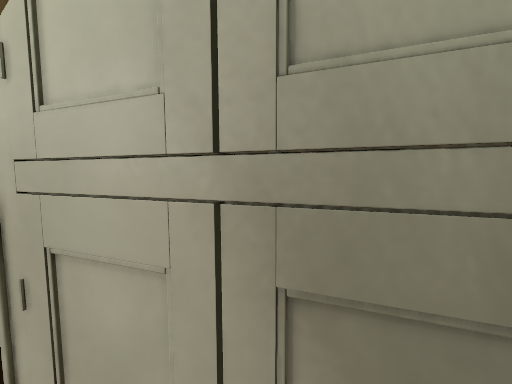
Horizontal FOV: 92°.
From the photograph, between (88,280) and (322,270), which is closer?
(322,270)

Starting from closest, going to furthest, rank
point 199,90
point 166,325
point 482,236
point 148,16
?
point 482,236
point 199,90
point 148,16
point 166,325

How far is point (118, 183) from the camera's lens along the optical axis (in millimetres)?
356

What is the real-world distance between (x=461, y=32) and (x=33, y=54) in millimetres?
579

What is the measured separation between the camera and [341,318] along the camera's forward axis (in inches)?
10.43

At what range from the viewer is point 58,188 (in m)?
0.406

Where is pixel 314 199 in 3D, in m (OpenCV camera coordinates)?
(0.061, 0.008, 0.257)

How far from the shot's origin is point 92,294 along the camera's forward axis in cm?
41.0

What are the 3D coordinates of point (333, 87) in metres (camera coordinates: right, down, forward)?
(0.075, -0.101, 0.239)

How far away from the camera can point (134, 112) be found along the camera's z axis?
33.2 centimetres

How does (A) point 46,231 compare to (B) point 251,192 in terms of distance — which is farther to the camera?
(A) point 46,231

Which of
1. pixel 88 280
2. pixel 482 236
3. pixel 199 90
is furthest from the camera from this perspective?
pixel 88 280

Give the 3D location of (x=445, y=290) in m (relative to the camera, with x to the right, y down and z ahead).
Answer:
(0.169, 0.088, 0.219)

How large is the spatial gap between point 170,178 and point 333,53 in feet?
0.776

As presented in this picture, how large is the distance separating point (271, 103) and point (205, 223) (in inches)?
6.33

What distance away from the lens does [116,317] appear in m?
0.393

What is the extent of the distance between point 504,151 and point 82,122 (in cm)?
49.7

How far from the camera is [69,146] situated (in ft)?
1.262

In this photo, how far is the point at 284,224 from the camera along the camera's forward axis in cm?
26.8

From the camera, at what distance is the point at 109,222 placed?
36.6 cm

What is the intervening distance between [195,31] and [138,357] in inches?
18.42

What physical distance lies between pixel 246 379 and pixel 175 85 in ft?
1.220

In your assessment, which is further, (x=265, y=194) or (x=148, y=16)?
(x=148, y=16)
